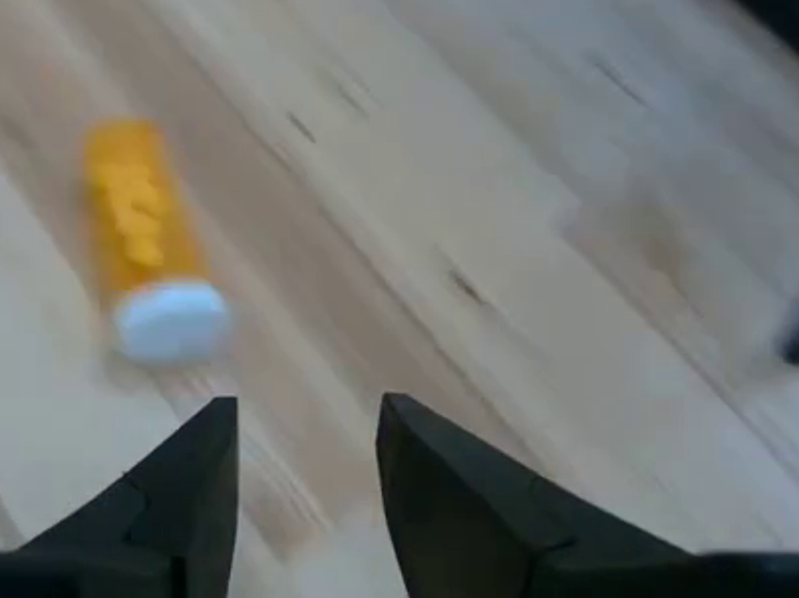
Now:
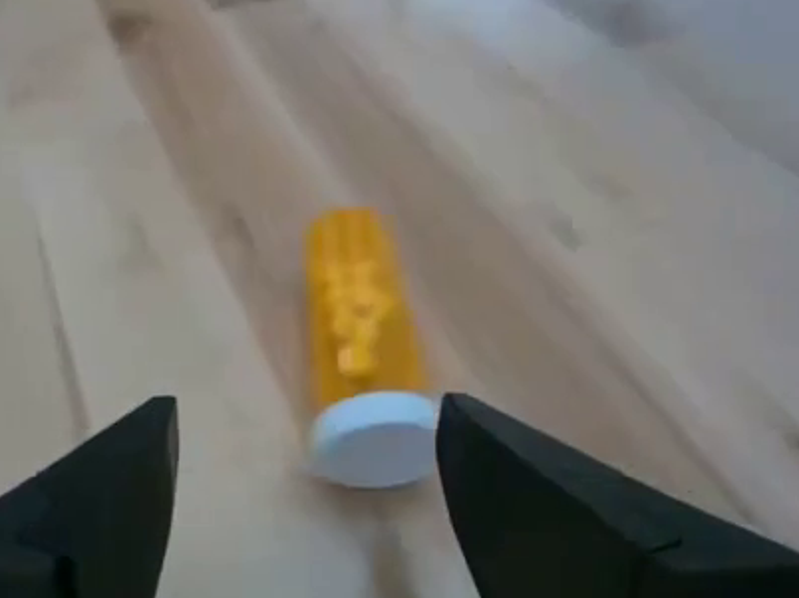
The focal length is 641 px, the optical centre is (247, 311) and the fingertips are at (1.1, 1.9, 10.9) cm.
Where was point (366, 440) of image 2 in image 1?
[173, 323]
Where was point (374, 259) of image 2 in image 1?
[151, 165]
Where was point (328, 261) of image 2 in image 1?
[108, 167]
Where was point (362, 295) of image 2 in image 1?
[142, 195]
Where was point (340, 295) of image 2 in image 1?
[121, 196]
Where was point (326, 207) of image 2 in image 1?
[102, 113]
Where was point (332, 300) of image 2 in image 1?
[115, 202]
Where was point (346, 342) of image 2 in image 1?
[132, 237]
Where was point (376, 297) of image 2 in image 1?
[154, 196]
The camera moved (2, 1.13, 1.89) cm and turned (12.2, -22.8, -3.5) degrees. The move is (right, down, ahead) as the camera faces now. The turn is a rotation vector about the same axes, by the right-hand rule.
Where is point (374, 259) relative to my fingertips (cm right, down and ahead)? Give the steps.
In image 1: (151, 165)
Lens distortion: small
Without the rotation = (151, 165) rotated by (-12.2, 22.8, 3.5) degrees = (415, 306)
Disparity in y = 306 − 259 = 47 px
Pixels from centre = 306 − 311 = -5 px
Depth = (focal length × move down − pixels from centre × move ahead) ÷ disparity = (641 × 1.13 − (-5) × 1.89) ÷ 47 = (724.33 − (-9.45)) ÷ 47 = 733.78 ÷ 47 = 15.6 cm
Right of the camera = (x − centre x) × depth ÷ focal length = (374 − 247) × 15.6 ÷ 641 = 3.1 cm
Down from the camera = (y − centre y) × depth ÷ focal length = (259 − 311) × 15.6 ÷ 641 = -1.3 cm
From the fingertips = (right, down, depth) − fingertips = (3.1, -1.3, 15.6) − (1.1, 1.9, 10.9) = (2.0, -3.2, 4.7) cm
Between the fingers? no
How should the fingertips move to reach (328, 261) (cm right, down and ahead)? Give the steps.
In image 1: (108, 167)
Lens distortion: small
Without the rotation = (108, 167) rotated by (-12.2, 22.8, 3.5) degrees = (372, 308)
Disparity in y = 308 − 261 = 47 px
Pixels from centre = 308 − 311 = -3 px
Depth = (focal length × move down − pixels from centre × move ahead) ÷ disparity = (641 × 1.13 − (-3) × 1.89) ÷ 47 = (724.33 − (-5.67)) ÷ 47 = 730 ÷ 47 = 15.5 cm
Right of the camera = (x − centre x) × depth ÷ focal length = (328 − 247) × 15.5 ÷ 641 = 2.0 cm
Down from the camera = (y − centre y) × depth ÷ focal length = (261 − 311) × 15.5 ÷ 641 = -1.2 cm
From the fingertips = (right, down, depth) − fingertips = (2.0, -1.2, 15.5) − (1.1, 1.9, 10.9) = (0.9, -3.1, 4.6) cm
Between the fingers? no
